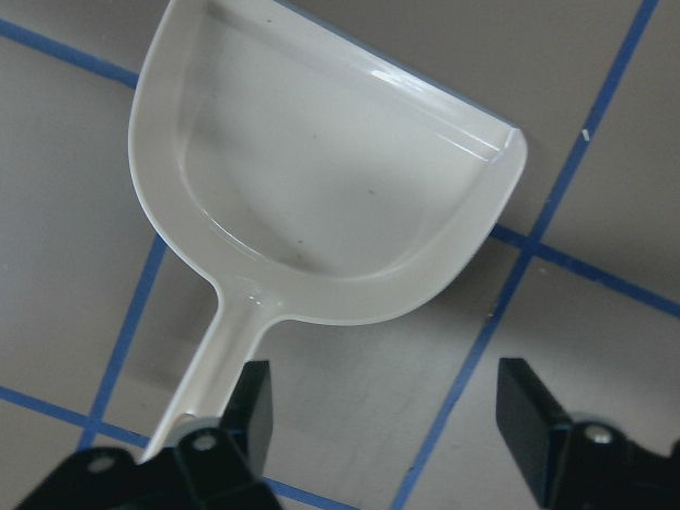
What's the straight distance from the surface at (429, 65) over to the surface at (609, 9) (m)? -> My estimate is 0.123 m.
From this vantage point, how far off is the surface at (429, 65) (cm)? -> That's 32.9 cm.
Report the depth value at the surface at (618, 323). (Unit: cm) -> About 37.3 cm from the camera.
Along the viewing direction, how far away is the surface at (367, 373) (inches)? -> About 14.6 in from the camera.
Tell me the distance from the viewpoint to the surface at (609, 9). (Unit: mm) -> That's 328 mm.
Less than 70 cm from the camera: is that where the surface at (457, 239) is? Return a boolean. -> true
